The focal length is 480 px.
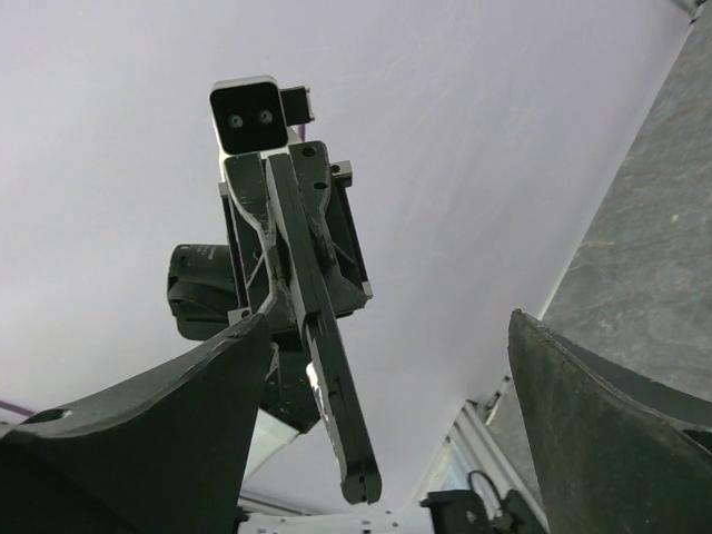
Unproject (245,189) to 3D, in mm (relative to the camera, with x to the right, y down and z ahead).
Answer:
(-59, -41, 262)

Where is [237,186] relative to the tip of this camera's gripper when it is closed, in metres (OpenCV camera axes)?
(-0.073, -0.061, 0.115)

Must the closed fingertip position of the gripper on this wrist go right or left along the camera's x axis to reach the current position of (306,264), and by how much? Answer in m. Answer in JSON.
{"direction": "left", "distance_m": 0.028}

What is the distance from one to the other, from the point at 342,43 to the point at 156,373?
65.8 centimetres

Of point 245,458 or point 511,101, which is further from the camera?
point 511,101

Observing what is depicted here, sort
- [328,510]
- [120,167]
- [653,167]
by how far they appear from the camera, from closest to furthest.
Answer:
[653,167], [120,167], [328,510]

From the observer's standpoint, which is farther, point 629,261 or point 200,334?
point 629,261

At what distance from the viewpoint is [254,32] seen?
2.145 ft

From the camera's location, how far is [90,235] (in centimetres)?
69.1

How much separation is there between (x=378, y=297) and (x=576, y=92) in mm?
443

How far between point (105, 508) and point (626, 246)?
655mm

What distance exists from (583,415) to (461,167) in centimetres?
67.4

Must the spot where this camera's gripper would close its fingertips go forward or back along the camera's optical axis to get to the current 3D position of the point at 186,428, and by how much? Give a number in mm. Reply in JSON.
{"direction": "back", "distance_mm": 58}

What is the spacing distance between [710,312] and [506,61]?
44.8cm

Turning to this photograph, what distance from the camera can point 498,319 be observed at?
79.0cm

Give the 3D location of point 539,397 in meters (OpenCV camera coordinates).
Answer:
(0.045, 0.032, 0.115)

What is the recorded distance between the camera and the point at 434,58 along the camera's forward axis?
68.6 centimetres

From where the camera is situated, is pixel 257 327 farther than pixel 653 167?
No

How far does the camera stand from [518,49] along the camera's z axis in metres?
0.696

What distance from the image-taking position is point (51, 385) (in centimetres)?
73.2

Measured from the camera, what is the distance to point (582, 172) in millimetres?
745

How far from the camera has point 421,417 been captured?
81.5 centimetres

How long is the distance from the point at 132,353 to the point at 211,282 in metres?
0.471

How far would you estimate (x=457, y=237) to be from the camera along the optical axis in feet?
2.460

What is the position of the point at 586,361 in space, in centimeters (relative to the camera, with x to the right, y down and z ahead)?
(5.0, 2.0, 9.9)

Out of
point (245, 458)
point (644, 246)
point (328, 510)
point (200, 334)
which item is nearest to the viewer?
point (245, 458)

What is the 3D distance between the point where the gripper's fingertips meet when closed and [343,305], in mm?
105
